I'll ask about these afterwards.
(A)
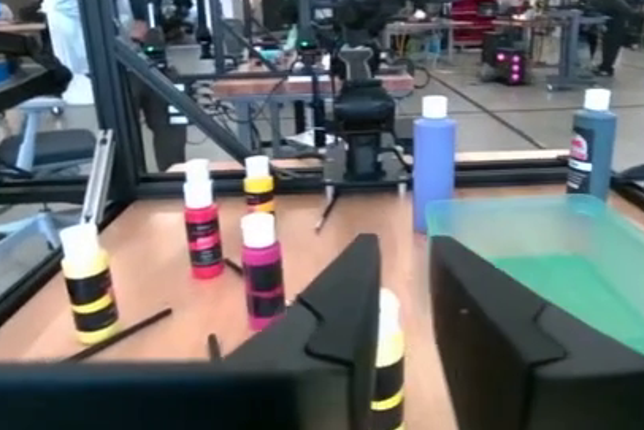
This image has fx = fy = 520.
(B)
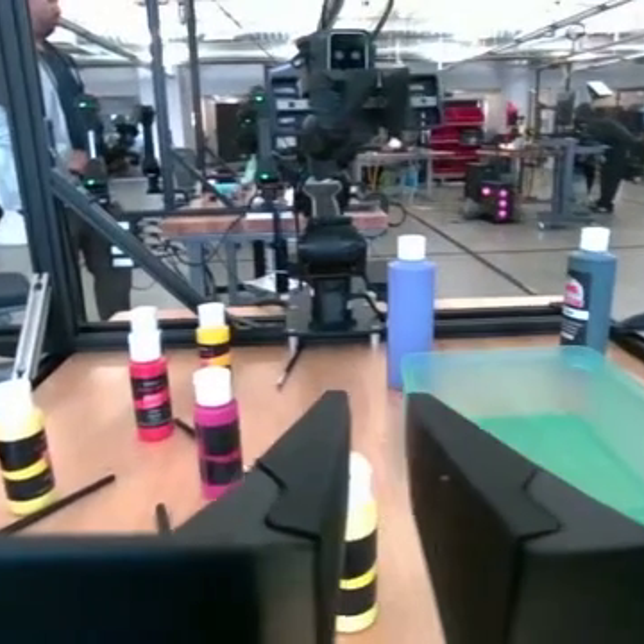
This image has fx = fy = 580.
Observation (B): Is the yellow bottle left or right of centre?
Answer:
left
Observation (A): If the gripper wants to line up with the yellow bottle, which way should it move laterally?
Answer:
left
